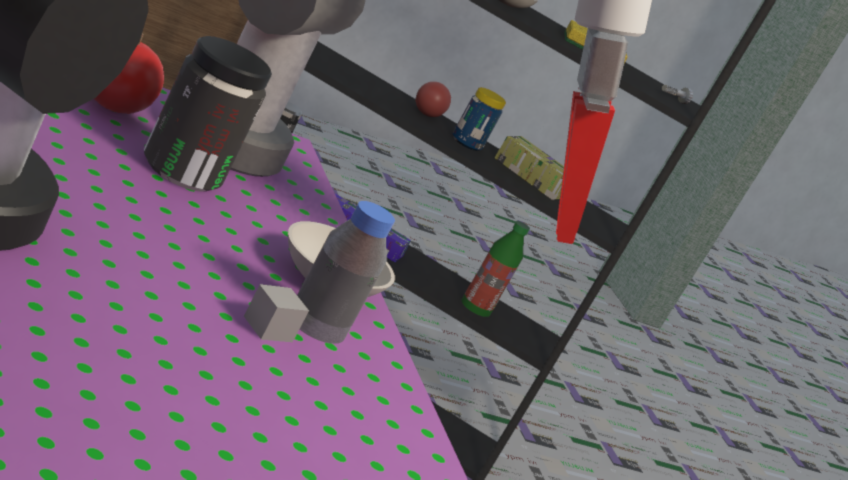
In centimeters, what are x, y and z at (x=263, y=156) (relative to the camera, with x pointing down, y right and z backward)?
(-7.5, -14.4, -127.0)

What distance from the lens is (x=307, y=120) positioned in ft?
13.324

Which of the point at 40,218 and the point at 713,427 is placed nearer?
the point at 40,218

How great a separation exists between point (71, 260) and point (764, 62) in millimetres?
3010

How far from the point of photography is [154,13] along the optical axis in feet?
9.669

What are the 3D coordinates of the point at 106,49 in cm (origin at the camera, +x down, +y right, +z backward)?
(-12.5, -20.8, -93.3)

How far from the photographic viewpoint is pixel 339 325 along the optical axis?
41.74 inches

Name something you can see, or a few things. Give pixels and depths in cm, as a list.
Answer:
- block (276,313): 101.3 cm
- bottle (345,273): 104.0 cm

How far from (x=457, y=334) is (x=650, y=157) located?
1.713 meters

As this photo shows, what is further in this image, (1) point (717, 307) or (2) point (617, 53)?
(1) point (717, 307)

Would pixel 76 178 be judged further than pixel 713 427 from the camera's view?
No

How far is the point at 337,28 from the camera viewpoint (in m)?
1.276

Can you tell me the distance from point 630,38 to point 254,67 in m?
3.395

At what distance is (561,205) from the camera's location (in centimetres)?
116.1

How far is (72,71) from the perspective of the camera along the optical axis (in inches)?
36.06

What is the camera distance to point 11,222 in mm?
938

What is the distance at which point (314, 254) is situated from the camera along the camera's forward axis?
117.8 cm

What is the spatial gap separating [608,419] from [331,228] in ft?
7.083
